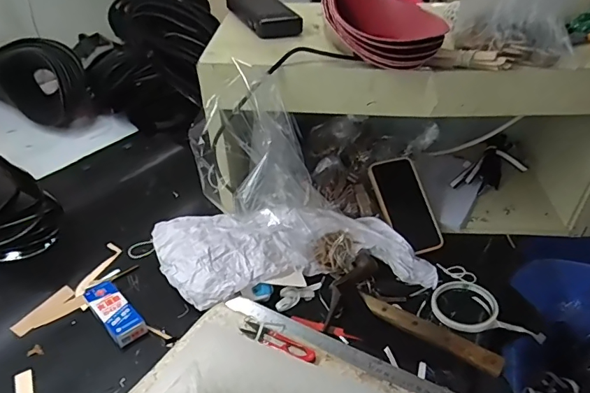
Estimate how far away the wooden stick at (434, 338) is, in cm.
56.3
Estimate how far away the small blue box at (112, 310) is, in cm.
59.4
